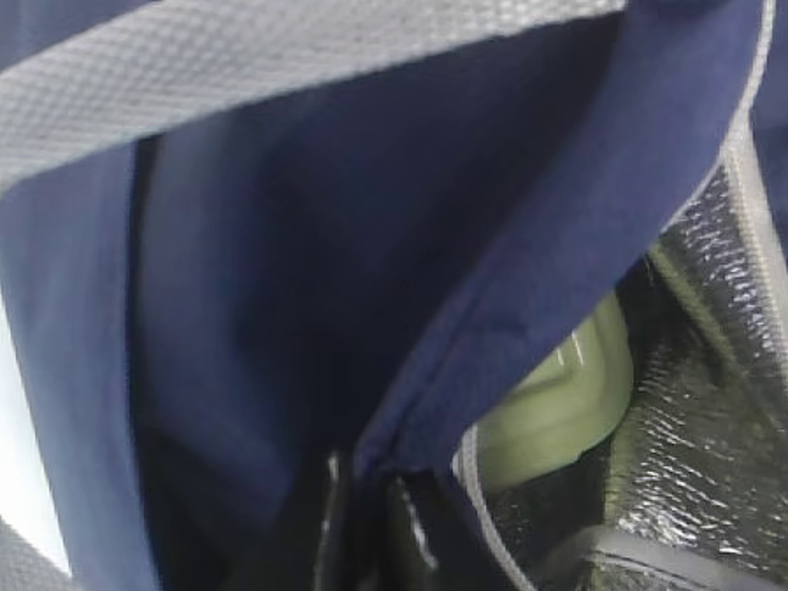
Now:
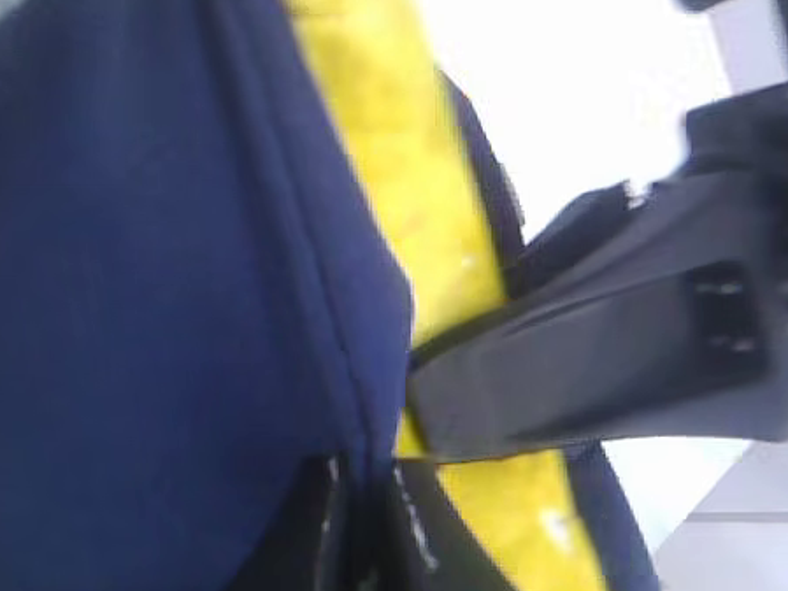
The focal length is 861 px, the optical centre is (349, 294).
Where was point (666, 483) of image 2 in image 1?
out of view
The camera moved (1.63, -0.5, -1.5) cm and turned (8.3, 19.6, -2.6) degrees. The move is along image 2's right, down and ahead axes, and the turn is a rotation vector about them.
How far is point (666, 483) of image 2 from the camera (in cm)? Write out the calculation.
Match in image 1: out of view, so can't triangulate
Depth ~ 62.5 cm
